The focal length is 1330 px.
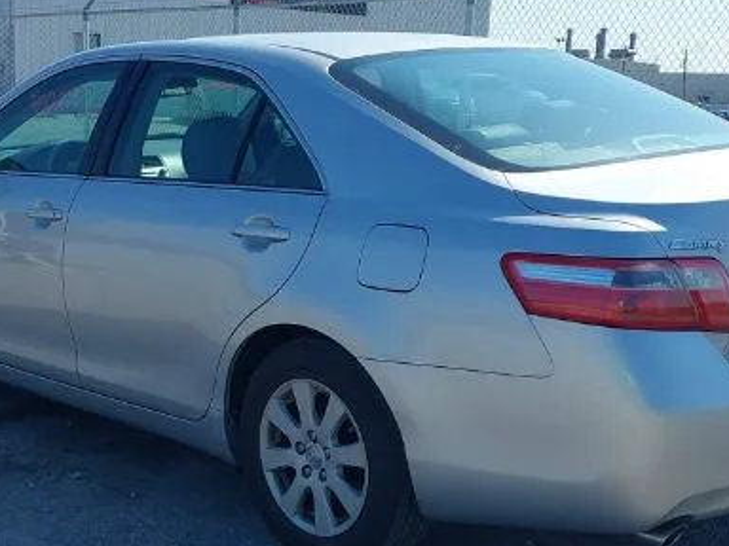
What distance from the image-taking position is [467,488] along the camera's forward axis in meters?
3.63

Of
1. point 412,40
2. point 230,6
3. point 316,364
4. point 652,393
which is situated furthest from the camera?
point 230,6

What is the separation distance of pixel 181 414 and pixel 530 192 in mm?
1527

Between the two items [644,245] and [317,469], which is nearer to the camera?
[644,245]

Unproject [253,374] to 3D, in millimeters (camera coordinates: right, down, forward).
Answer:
(-355, 324, 4212)

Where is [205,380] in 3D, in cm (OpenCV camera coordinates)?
(-52, 35, 432)

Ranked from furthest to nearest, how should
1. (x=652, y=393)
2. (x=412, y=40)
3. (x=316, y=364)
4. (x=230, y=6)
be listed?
(x=230, y=6) > (x=412, y=40) > (x=316, y=364) > (x=652, y=393)

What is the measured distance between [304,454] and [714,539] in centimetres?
141

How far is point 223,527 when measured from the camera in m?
4.40

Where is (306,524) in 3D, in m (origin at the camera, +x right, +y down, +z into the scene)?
(-0.18, 0.78, 4.06)

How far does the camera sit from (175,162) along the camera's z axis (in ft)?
15.1

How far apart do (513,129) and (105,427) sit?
2340 millimetres

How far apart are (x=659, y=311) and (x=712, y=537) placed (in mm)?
1349

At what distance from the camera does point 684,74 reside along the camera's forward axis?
410 inches

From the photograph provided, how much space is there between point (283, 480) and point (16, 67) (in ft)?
117

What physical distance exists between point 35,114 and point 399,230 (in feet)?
7.13

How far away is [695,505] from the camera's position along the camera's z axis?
3.48 m

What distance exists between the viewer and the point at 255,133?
4342 millimetres

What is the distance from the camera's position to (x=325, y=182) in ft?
13.2

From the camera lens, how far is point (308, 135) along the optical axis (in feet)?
13.5

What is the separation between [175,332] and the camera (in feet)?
14.5

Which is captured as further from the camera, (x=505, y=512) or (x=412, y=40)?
(x=412, y=40)

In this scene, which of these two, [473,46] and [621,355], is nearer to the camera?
[621,355]
